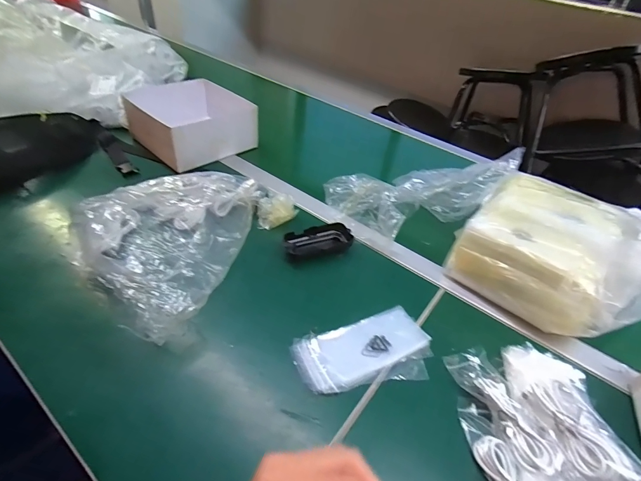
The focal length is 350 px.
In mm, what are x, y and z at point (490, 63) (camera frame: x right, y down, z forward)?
(1169, -1217, 2444)

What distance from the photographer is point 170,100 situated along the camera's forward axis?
85.6cm

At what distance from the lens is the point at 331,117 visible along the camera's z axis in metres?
2.436

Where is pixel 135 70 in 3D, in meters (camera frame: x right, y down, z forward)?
(-0.445, -0.409, 0.854)

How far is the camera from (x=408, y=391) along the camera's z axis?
414mm

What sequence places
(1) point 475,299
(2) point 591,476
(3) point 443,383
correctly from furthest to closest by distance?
(1) point 475,299, (3) point 443,383, (2) point 591,476

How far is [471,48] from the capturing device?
8.031 feet

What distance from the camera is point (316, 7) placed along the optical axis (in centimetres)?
224.5

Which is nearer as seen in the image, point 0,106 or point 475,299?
point 475,299

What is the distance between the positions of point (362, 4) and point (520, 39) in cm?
104.7

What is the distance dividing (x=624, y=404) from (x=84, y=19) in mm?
1524

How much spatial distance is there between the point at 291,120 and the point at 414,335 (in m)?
2.124

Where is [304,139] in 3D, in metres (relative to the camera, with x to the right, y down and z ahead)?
(-0.116, -0.720, 2.538)

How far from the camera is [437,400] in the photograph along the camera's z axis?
0.406 meters

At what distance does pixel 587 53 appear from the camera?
1169mm

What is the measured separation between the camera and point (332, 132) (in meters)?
2.501

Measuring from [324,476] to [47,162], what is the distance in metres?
0.816

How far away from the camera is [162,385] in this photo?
0.396 metres

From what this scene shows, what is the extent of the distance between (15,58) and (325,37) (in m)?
2.053

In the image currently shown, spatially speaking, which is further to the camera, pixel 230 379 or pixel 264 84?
pixel 264 84

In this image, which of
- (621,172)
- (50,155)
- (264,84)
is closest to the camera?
(50,155)

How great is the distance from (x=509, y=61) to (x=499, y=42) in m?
0.142

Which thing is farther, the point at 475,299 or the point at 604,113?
the point at 604,113
